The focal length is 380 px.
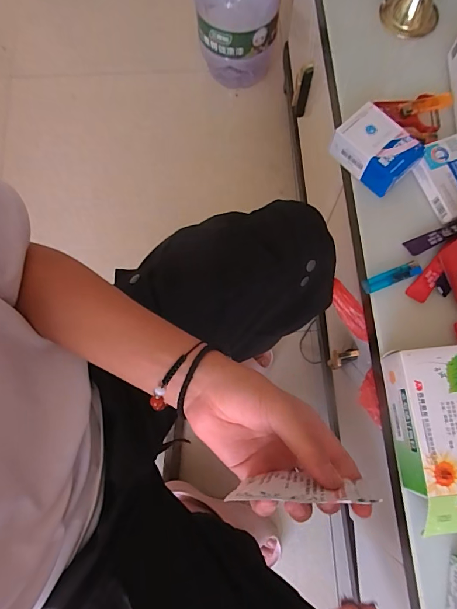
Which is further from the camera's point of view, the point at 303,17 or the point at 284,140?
the point at 284,140

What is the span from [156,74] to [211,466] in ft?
3.75

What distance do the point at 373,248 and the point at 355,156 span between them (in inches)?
4.95

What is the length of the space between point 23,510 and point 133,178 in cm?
97.4

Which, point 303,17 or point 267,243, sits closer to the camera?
point 267,243

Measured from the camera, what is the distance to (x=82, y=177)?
3.636 feet

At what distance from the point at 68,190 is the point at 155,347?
95.8cm

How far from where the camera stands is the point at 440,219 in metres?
0.51

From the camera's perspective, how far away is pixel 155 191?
1098 millimetres

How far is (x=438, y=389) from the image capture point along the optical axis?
38.8 centimetres

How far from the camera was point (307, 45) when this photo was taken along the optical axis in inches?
39.14

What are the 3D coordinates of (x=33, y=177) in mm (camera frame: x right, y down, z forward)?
(-545, -350, 1102)

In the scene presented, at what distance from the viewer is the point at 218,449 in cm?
27.4

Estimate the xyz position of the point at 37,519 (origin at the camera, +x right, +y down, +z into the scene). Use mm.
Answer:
(-153, 173, 295)

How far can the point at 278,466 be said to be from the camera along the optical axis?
27.1 cm

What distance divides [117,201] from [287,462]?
0.98m

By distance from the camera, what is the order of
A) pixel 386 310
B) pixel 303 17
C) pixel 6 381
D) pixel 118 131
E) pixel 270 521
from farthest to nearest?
pixel 118 131 > pixel 303 17 > pixel 270 521 > pixel 386 310 > pixel 6 381

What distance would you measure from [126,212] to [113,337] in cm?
85.1

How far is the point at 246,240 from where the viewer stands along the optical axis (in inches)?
17.50

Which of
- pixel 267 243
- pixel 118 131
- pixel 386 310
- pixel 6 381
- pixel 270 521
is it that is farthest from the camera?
pixel 118 131

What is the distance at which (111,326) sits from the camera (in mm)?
323

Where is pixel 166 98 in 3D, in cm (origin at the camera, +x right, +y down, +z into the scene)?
(-18.7, -63.0, 121.6)
